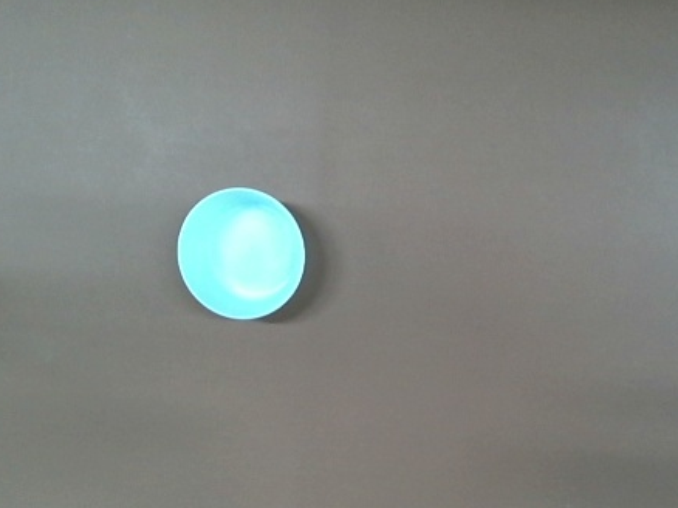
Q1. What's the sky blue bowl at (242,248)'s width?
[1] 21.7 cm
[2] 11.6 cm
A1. 2

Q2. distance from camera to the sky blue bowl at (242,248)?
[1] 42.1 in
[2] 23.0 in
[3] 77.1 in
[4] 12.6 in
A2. 2

